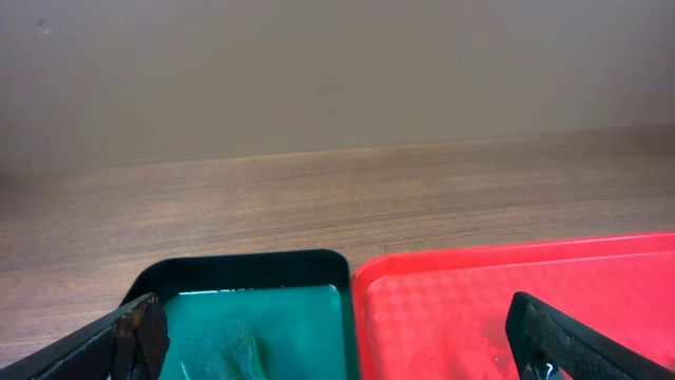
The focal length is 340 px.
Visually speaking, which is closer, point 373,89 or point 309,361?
point 309,361

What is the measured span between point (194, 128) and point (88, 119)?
16.6 centimetres

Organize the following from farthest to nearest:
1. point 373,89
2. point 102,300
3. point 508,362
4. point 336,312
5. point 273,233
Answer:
point 373,89
point 273,233
point 102,300
point 336,312
point 508,362

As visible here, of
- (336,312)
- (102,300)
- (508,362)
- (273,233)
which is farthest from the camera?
(273,233)

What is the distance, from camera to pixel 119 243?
406 millimetres

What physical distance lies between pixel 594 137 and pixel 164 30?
73.7cm

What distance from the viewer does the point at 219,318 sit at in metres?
0.302

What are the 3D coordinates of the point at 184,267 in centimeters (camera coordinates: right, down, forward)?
(-14.3, 7.1, 31.5)

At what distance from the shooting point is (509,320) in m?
0.095

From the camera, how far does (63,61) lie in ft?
1.649

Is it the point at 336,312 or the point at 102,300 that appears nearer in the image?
the point at 336,312

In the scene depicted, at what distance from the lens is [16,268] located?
0.375 m

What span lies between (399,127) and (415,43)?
139mm

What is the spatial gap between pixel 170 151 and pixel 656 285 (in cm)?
66.5

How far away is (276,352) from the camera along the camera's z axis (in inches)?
10.67

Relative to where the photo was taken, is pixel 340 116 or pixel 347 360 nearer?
pixel 347 360

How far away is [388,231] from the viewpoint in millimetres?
404

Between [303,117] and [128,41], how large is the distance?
10.99 inches

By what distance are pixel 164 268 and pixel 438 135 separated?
494 millimetres

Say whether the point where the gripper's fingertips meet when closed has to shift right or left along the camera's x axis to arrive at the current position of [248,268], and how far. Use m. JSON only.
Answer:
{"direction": "left", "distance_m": 0.083}

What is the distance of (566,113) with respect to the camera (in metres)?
0.628

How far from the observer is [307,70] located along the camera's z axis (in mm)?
544

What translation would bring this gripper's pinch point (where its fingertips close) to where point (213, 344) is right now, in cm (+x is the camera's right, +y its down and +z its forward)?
(-9.2, 8.0, 15.7)

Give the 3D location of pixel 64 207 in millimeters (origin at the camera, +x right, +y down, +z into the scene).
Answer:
(-391, 24, 484)

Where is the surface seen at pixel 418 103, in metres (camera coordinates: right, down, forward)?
(0.137, -0.149, 0.589)

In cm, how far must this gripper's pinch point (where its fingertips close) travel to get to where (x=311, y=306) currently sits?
22.6

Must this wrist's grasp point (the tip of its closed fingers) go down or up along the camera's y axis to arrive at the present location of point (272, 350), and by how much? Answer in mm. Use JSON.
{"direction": "down", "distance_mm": 94}
